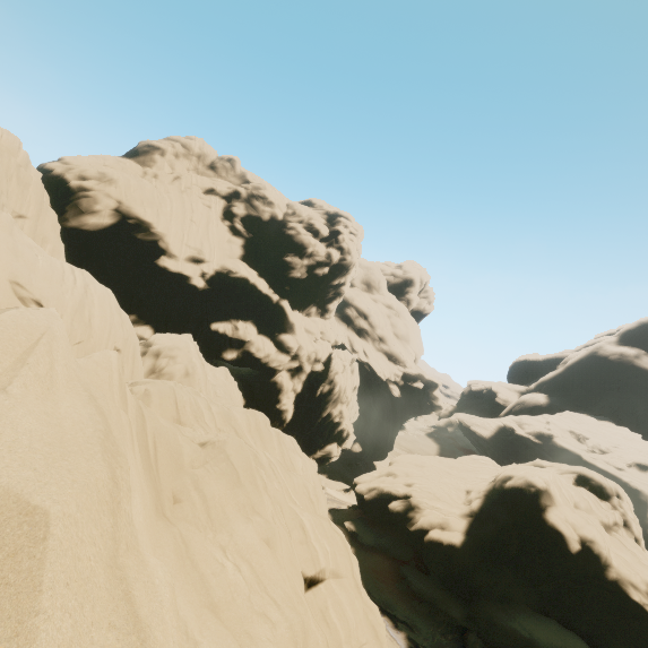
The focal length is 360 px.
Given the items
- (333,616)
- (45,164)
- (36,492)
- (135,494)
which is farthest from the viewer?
(45,164)

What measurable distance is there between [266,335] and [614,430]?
70608 millimetres

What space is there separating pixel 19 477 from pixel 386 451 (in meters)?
69.0

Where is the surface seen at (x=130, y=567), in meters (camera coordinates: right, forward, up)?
(-1.04, 1.99, -1.30)

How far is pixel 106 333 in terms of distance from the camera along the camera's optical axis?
17919mm

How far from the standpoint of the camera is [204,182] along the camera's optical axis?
46876 millimetres

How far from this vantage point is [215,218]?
45208mm

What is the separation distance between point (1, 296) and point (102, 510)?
1659cm

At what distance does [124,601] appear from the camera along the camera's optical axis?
1.77 metres

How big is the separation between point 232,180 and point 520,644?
5595 centimetres

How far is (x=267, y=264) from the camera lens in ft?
151

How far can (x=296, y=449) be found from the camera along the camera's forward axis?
996 inches

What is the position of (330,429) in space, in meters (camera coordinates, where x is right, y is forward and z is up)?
(0.91, 47.70, -13.72)

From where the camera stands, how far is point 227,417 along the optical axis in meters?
16.6

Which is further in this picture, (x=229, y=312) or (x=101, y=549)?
(x=229, y=312)

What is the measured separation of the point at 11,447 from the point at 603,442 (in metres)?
77.9

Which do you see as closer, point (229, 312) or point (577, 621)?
point (577, 621)

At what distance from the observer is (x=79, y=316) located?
54.4 ft

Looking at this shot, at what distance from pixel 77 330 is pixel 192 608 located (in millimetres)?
14478

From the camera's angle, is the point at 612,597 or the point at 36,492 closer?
the point at 36,492

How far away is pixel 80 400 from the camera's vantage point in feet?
9.04

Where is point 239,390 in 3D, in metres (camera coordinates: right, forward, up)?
(-8.84, 38.07, -6.92)

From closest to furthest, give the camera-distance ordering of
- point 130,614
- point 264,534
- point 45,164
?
point 130,614, point 264,534, point 45,164
